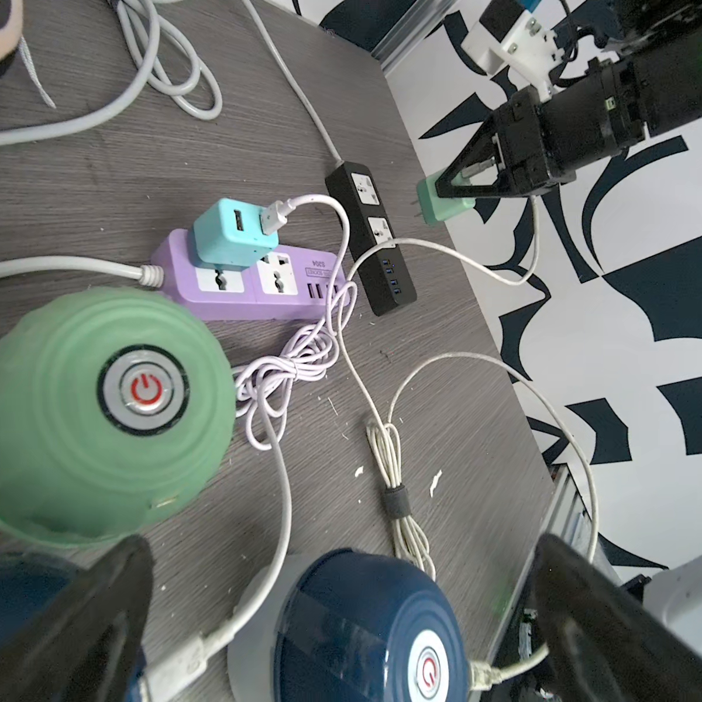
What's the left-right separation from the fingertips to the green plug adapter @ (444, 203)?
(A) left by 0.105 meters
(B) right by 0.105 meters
(B)
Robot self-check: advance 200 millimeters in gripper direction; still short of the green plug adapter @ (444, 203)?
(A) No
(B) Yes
(B)
